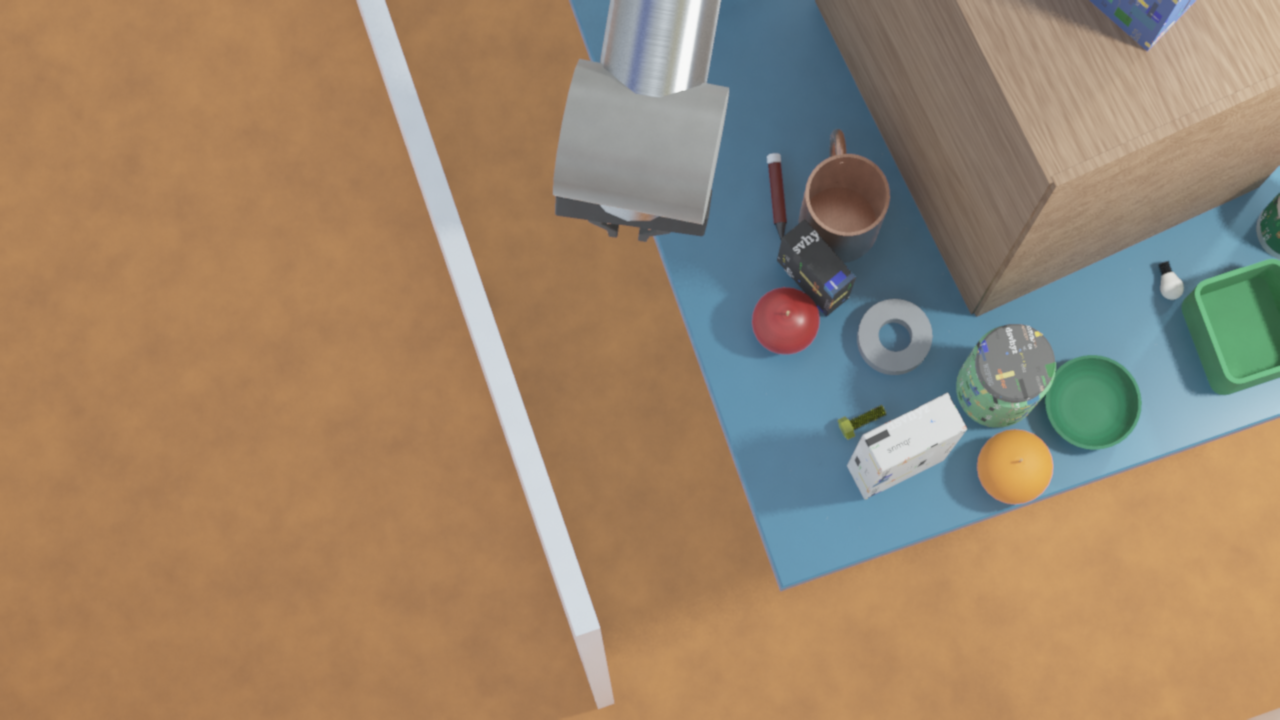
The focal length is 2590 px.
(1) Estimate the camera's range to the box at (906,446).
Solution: 2.25 meters
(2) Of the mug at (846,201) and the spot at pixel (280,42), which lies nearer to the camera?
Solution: The mug at (846,201)
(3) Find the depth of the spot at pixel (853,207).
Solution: 2.47 meters
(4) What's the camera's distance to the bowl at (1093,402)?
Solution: 2.44 meters
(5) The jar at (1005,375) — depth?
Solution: 2.31 meters
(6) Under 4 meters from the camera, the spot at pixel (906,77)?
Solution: Yep
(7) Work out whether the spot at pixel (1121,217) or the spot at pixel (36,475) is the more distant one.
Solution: The spot at pixel (36,475)
